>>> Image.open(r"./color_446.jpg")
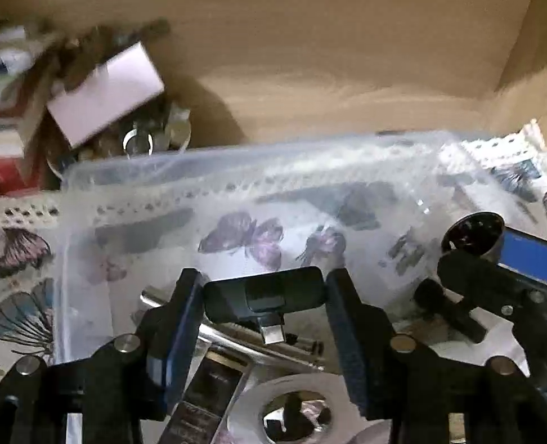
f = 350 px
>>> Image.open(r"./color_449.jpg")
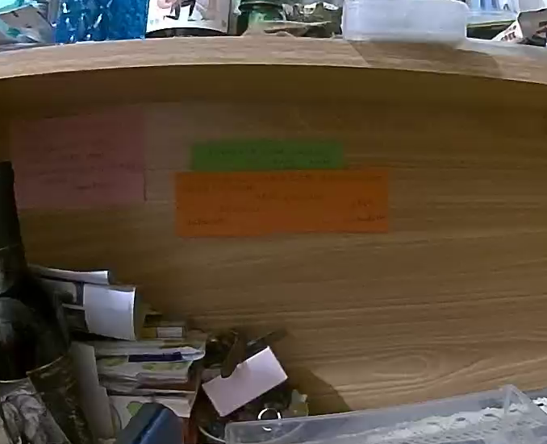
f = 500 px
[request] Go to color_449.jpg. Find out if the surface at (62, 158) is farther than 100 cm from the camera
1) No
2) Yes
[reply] 1
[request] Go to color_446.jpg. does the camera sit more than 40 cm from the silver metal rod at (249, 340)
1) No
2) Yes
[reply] 1
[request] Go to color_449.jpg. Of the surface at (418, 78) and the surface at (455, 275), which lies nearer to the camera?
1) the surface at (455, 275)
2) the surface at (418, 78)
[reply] 2
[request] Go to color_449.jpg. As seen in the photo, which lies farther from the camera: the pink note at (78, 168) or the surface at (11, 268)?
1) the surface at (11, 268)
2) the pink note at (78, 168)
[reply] 2
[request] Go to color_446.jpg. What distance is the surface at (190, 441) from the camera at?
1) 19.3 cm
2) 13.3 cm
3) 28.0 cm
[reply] 2
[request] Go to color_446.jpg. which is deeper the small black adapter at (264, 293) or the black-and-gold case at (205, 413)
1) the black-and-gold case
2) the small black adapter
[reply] 1
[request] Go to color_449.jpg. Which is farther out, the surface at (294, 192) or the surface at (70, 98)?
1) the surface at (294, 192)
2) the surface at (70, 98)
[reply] 1
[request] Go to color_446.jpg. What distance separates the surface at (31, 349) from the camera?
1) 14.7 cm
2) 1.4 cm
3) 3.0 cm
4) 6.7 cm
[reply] 1
